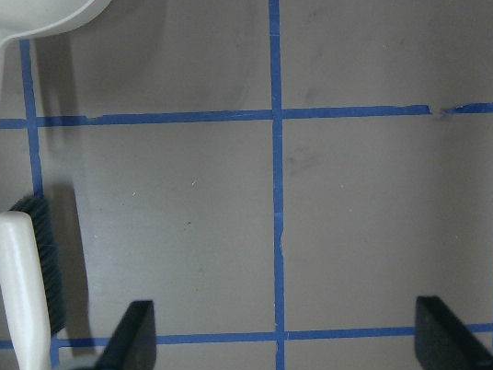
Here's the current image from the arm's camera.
Project the fingertip-to-white brush handle at x=12, y=229 vector onto the approach axis: how long is it?
~0.221 m
How far to the side of the end effector does the white brush handle at x=12, y=229 lie?
0.231 m to the left
